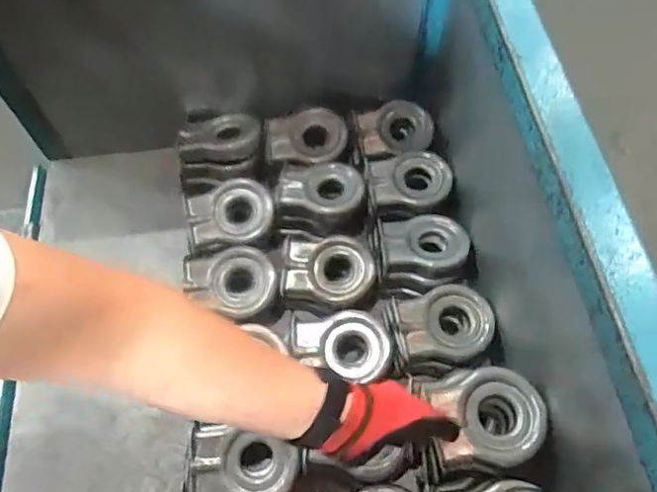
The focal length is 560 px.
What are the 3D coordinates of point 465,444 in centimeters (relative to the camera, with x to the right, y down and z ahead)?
(13.8, 19.9, 56.1)

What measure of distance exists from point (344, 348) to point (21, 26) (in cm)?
56.0

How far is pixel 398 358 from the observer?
0.69 m

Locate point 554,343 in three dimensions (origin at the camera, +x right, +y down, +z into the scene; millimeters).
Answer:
(264, 113, 651)

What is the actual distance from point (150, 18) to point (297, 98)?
0.26m

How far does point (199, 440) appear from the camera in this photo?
0.65 m

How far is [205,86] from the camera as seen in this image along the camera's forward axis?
2.736 ft

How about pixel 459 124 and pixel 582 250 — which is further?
pixel 459 124

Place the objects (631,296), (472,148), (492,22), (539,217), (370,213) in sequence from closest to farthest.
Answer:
(631,296) → (492,22) → (539,217) → (370,213) → (472,148)

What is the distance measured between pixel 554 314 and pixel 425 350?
16.0cm

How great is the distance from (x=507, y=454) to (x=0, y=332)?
471 mm

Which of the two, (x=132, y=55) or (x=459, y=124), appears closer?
(x=132, y=55)

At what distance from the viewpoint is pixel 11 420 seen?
28.17 inches

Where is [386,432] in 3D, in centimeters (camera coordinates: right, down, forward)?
(4.9, 15.7, 47.2)

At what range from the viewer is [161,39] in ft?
2.41

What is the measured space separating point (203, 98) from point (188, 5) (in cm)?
16.1

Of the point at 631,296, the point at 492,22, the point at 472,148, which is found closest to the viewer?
the point at 631,296

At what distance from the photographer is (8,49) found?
27.96 inches

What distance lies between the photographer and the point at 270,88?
2.859 ft

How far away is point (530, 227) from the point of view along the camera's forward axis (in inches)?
27.10

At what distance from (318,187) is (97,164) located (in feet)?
1.22

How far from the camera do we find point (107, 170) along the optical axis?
2.977 ft

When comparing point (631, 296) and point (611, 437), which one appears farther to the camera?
point (611, 437)
